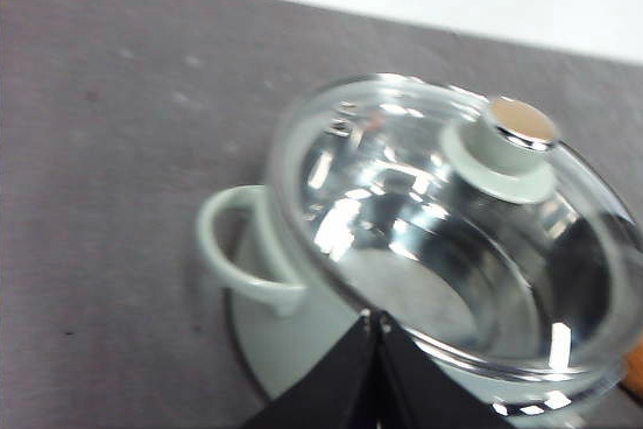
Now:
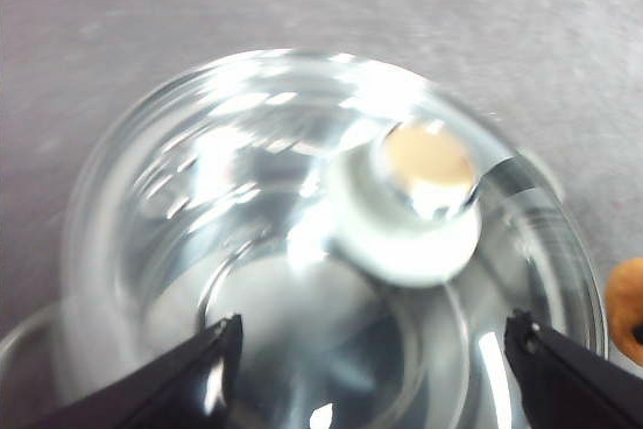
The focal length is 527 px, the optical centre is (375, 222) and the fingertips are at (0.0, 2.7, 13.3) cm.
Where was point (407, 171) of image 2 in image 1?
[508, 125]
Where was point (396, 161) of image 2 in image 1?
[500, 119]
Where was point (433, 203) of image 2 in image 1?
[525, 139]
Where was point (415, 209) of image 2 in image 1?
[513, 140]
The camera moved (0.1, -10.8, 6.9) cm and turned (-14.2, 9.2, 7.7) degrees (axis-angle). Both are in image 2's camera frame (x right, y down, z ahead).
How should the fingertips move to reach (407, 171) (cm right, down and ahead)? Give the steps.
In image 1: (508, 125)
Lens distortion: small
Corrected for the turn = (508, 125) rotated by (14.2, -9.2, -7.7) degrees = (404, -28)
Parallax in y = -28 − 171 = -199 px
Pixels from centre = -28 − 222 = -250 px
Depth = (focal length × move down − pixels from centre × move ahead) ÷ parallax = (527 × (-10.8) − (-250) × 6.9) ÷ (-199) = (-5691.6 − (-1725)) ÷ (-199) = -3966.6 ÷ (-199) = 19.9 cm
Right of the camera = (x − centre x) × depth ÷ focal length = (407 − 375) × 19.9 ÷ 527 = 1.2 cm
Down from the camera = (y − centre y) × depth ÷ focal length = (171 − 222) × 19.9 ÷ 527 = -1.9 cm
From the fingertips = (right, down, depth) − fingertips = (1.2, -1.9, 19.9) − (0.0, 2.7, 13.3) = (1.2, -4.6, 6.6) cm
Between the fingers? no
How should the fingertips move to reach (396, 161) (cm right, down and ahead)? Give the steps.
In image 1: (500, 119)
Lens distortion: small
Corrected for the turn = (500, 119) rotated by (14.2, -9.2, -7.7) degrees = (395, -34)
Parallax in y = -34 − 161 = -195 px
Pixels from centre = -34 − 222 = -256 px
Depth = (focal length × move down − pixels from centre × move ahead) ÷ parallax = (527 × (-10.8) − (-256) × 6.9) ÷ (-195) = (-5691.6 − (-1766.4)) ÷ (-195) = -3925.2 ÷ (-195) = 20.1 cm
Right of the camera = (x − centre x) × depth ÷ focal length = (396 − 375) × 20.1 ÷ 527 = 0.8 cm
Down from the camera = (y − centre y) × depth ÷ focal length = (161 − 222) × 20.1 ÷ 527 = -2.3 cm
From the fingertips = (right, down, depth) − fingertips = (0.8, -2.3, 20.1) − (0.0, 2.7, 13.3) = (0.8, -5.0, 6.8) cm
Between the fingers? no
